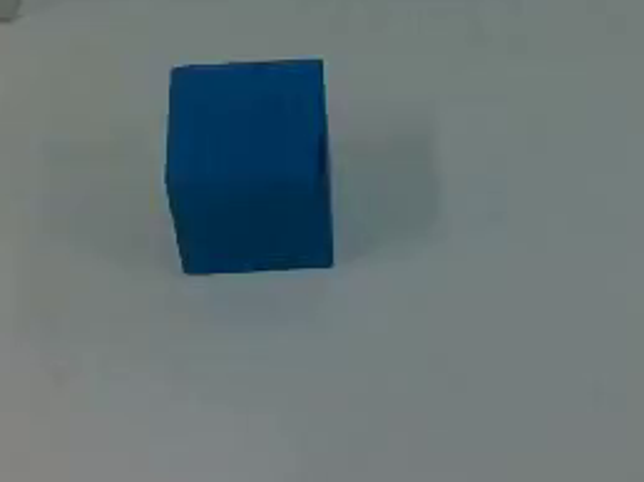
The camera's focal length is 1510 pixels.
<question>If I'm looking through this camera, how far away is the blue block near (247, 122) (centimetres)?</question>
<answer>47.4 cm.</answer>
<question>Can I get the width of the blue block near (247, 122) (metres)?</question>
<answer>0.050 m.</answer>
